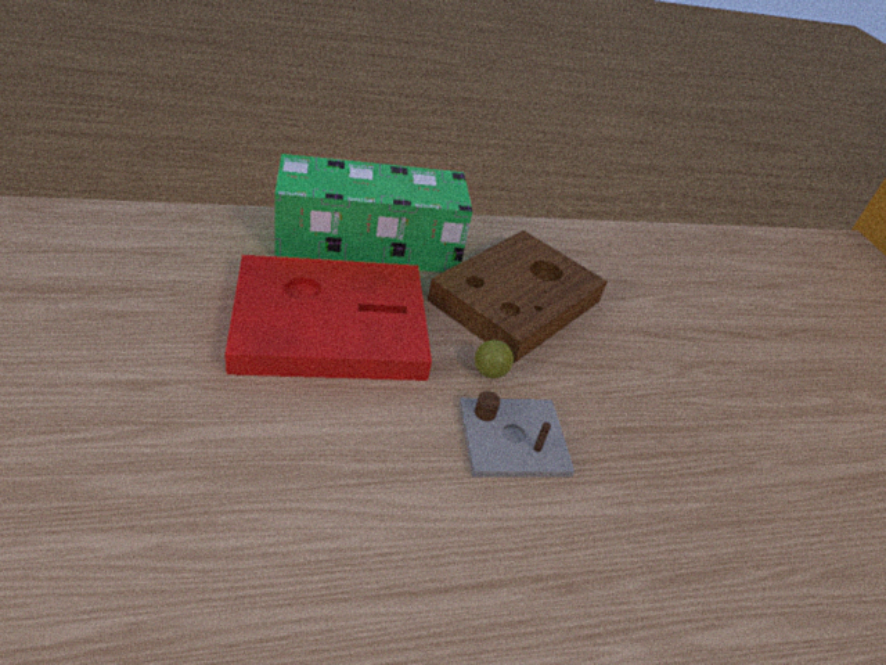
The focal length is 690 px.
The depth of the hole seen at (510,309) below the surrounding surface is 0.8 cm.
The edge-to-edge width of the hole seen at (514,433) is 2.3 cm.
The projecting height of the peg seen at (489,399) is 1.9 cm.
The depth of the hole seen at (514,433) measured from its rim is 0.6 cm.
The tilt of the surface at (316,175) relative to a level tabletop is 0 deg.
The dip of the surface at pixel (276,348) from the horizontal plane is 2 deg.
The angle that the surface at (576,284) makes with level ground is 0 deg.
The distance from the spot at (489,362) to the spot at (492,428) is 7.2 cm.
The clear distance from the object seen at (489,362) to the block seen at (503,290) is 1.3 cm.
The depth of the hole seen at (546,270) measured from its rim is 1.6 cm.
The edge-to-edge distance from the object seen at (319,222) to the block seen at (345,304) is 2.7 cm.
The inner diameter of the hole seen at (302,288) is 3.9 cm.
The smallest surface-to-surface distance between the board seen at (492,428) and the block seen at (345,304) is 4.1 cm.
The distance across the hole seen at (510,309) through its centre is 2.3 cm.
